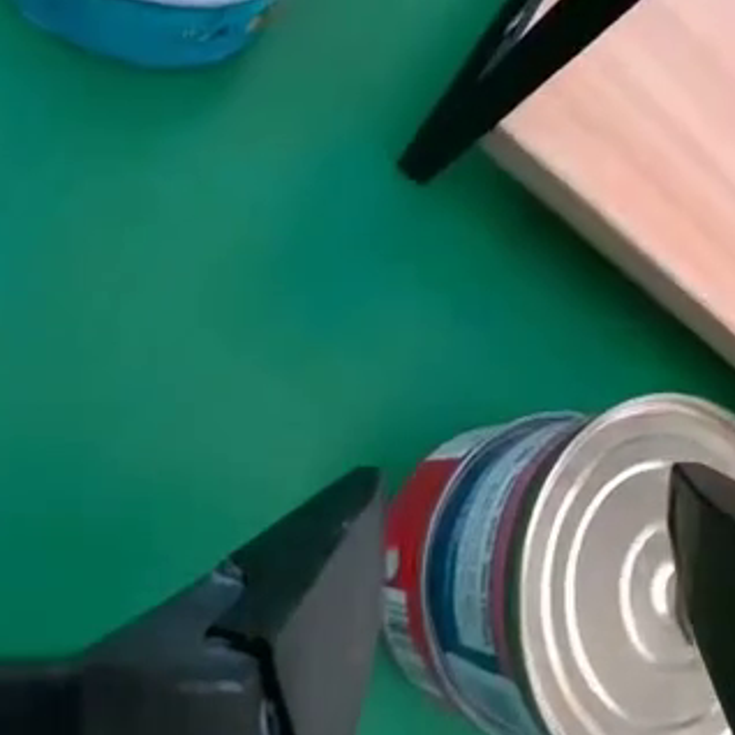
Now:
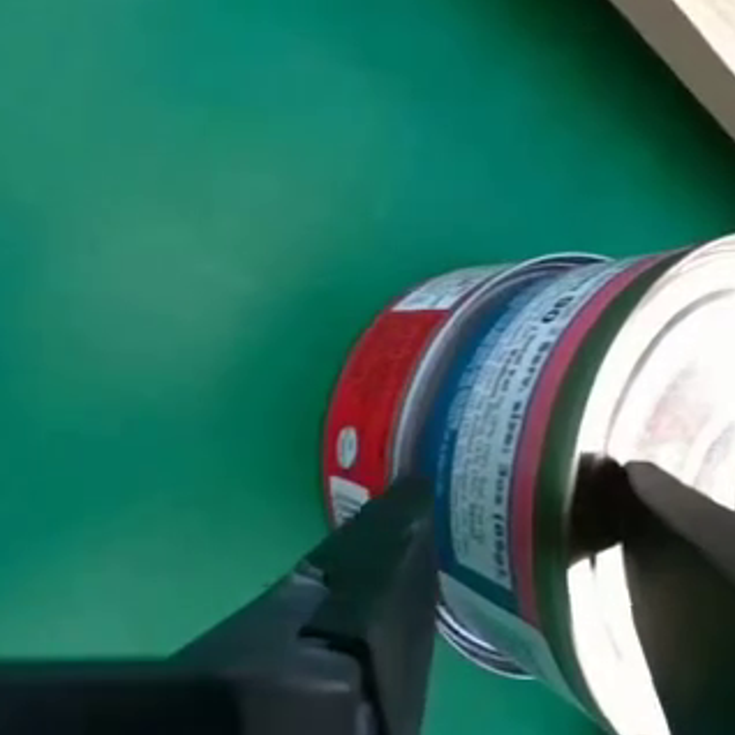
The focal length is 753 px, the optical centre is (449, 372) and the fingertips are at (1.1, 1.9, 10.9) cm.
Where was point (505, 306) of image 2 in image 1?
[496, 453]
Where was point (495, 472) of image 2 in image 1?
[481, 568]
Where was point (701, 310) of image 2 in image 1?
[626, 450]
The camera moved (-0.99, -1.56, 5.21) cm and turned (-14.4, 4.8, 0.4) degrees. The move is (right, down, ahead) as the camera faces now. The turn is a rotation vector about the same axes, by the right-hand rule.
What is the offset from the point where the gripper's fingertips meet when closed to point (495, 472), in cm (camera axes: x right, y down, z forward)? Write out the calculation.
Same point in image 1: (481, 568)
Lens distortion: small
With the camera's turn undone = (481, 568) rotated by (14.4, -4.8, -0.4) degrees = (418, 374)
Shift in y = 374 − 472 = -98 px
Pixels from centre = 374 − 372 = 2 px
Depth = (focal length × move down − pixels from centre × move ahead) / shift = (753 × (-1.56) − 2 × 5.21) / (-98) = (-1174.68 − 10.42) / (-98) = -1185.1 / (-98) = 12.1 cm
Right of the camera = (x − centre x) × depth / focal length = (495 − 449) × 12.1 / 753 = 0.7 cm
Down from the camera = (y − centre y) × depth / focal length = (472 − 372) × 12.1 / 753 = 1.6 cm
Offset = (right, down, depth) − fingertips = (0.7, 1.6, 12.1) − (1.1, 1.9, 10.9) = (-0.4, -0.3, 1.2) cm
Between the fingers? maybe
